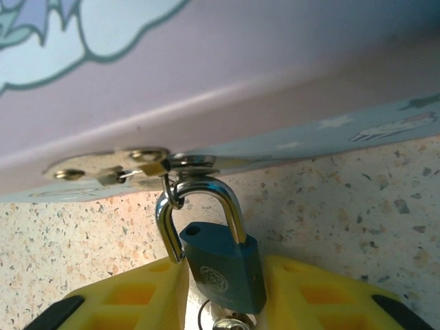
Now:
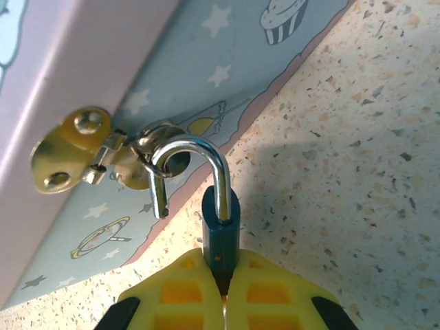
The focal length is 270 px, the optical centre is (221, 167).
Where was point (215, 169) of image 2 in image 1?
moved
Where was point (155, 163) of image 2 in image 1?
moved
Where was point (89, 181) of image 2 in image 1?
moved
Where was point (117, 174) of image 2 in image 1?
moved
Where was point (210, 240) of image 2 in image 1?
moved
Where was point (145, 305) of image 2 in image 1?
on the gripper
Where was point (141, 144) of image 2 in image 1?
moved
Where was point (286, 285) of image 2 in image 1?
on the gripper
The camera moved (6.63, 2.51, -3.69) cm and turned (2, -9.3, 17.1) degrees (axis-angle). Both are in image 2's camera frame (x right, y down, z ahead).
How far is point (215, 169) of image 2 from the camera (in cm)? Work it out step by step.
In image 1: it moved, so can't triangulate
Depth ≈ 7.0 cm
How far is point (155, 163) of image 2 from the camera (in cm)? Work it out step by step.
In image 1: it moved, so can't triangulate
Depth ≈ 6.9 cm
